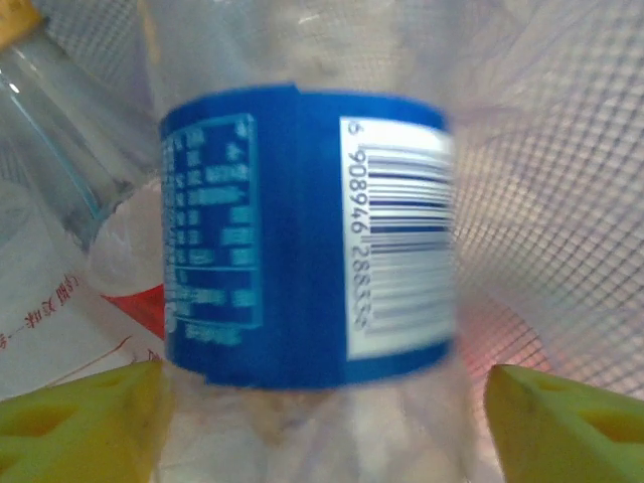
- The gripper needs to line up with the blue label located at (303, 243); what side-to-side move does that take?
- 0.5 centimetres left
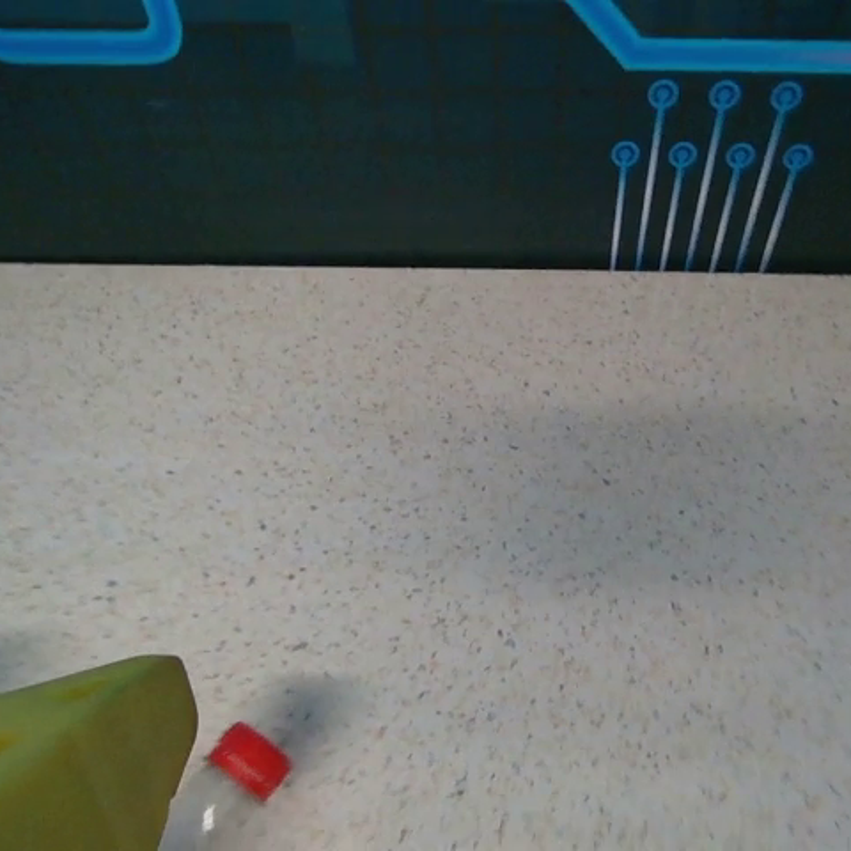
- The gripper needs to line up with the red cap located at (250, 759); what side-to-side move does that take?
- 10.6 centimetres left
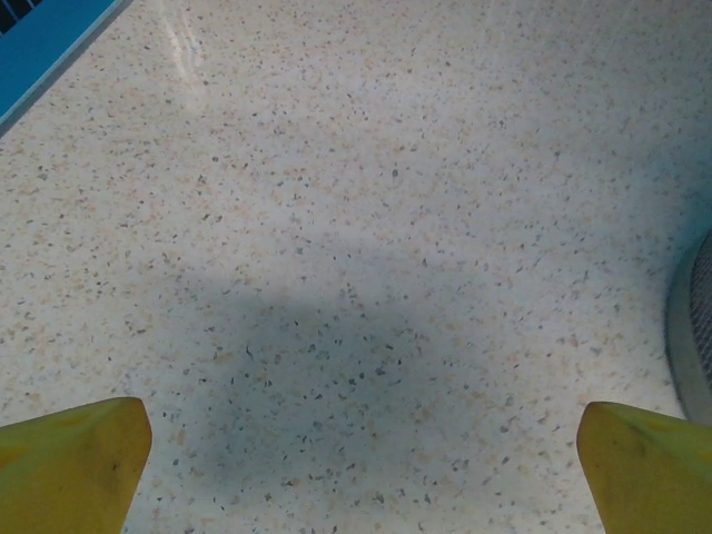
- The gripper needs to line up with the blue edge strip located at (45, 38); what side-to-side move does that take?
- 22.2 centimetres left
